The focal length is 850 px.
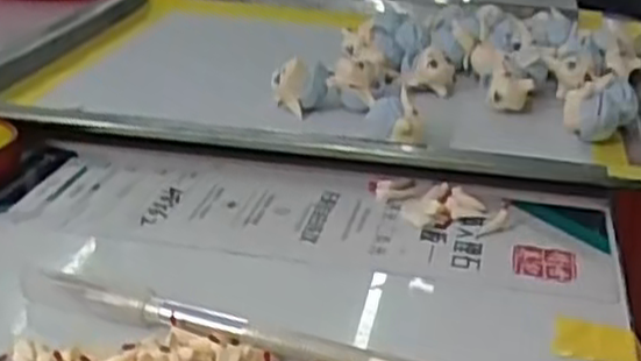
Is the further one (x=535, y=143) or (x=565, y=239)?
(x=535, y=143)

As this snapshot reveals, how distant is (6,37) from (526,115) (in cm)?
42.0

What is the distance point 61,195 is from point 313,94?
130 millimetres

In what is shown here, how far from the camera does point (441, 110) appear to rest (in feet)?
1.43

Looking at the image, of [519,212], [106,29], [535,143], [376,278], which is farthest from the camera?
[106,29]

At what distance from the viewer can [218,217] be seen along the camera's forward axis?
1.093 ft

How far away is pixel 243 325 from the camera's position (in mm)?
256

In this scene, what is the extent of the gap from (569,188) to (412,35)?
0.17 meters

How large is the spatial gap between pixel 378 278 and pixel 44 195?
147mm

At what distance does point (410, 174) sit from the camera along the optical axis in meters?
0.35

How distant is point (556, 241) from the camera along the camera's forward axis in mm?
317

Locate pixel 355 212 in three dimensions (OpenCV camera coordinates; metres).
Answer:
(0.014, 0.013, 0.339)

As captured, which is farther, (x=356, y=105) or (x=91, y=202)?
(x=356, y=105)

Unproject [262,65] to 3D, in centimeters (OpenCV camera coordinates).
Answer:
(-3.7, -7.3, 54.3)

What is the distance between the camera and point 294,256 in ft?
1.00

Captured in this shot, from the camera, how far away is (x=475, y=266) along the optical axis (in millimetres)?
302

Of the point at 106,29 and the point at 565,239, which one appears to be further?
the point at 106,29

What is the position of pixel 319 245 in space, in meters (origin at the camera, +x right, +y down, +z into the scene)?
(0.000, 0.024, 0.315)

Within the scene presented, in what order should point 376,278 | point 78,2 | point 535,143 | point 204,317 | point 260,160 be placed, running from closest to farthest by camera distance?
1. point 204,317
2. point 376,278
3. point 260,160
4. point 535,143
5. point 78,2

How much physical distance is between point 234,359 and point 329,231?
0.10 metres

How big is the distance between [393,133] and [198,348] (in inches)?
6.35

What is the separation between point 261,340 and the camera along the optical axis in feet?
0.82

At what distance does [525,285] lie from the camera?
29.0 centimetres
